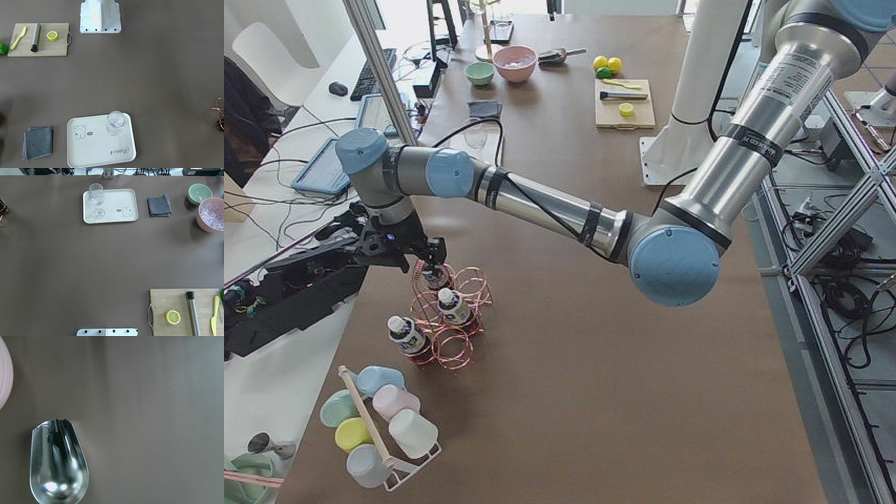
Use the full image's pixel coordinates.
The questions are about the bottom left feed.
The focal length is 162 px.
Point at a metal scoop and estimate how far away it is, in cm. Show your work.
Location: (57, 462)
Opposite edges: (30, 461), (85, 461)
Size in the image = 85 − 30 = 55 px
Physical size ≈ 9.2 cm
Depth = focal length × physical size / size in the image = 162 × 9.2 / 55 = 27.1 cm
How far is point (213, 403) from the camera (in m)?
0.302
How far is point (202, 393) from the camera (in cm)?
30.0
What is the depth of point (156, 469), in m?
0.310
